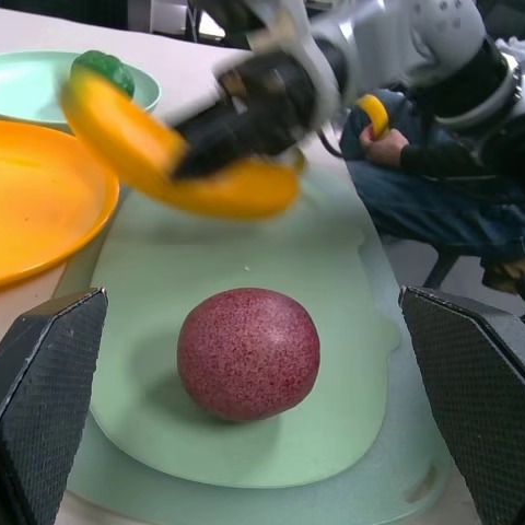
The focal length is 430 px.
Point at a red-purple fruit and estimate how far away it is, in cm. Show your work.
Position in the image: (248, 352)
Opposite edges: (177, 354), (319, 354)
Size in pixels = 319 - 177 = 142 px
Real size ≈ 5.9 cm
Depth = focal length × real size / size in pixels = 430 × 5.9 / 142 = 17.9 cm
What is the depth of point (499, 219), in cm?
89.0
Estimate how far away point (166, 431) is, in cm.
18.7
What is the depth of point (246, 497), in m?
0.17
